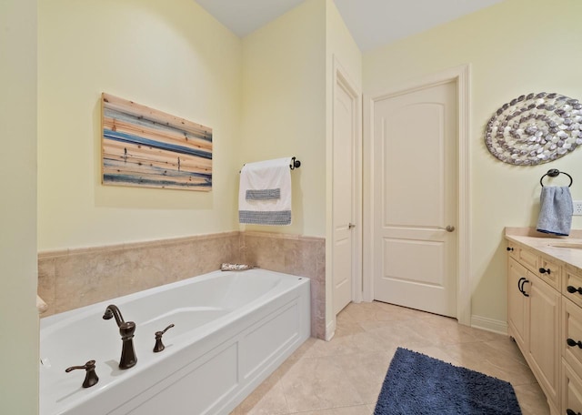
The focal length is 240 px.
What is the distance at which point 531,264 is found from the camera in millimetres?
1471

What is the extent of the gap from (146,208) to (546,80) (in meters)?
3.14

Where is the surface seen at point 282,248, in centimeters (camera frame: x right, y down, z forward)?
(-8, 37, 213)

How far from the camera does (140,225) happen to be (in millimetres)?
1698

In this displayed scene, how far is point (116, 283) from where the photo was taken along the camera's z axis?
1570mm

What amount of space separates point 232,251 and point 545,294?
2.20 metres

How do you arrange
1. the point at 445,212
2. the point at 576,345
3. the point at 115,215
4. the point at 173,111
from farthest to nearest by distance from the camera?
1. the point at 445,212
2. the point at 173,111
3. the point at 115,215
4. the point at 576,345

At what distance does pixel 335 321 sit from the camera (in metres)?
2.04

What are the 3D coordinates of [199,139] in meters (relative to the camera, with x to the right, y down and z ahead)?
(-0.77, -0.57, 2.04)

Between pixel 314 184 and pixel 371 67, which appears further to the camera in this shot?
pixel 371 67

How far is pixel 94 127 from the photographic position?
1481 millimetres

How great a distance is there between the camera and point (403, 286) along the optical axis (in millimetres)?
2492

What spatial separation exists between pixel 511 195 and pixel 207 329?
2415 millimetres

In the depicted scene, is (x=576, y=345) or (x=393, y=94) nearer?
(x=576, y=345)

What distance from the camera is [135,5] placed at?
1.65 metres

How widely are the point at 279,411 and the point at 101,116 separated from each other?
1.99 m

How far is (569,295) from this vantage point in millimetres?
1042

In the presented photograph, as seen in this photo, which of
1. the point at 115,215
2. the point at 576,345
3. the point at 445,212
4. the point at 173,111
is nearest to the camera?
the point at 576,345

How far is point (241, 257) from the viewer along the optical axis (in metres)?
2.41

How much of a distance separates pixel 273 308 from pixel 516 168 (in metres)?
2.18

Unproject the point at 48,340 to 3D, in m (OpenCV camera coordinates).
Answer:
(-1.16, 0.64, 1.15)

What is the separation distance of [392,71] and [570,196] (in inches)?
70.9
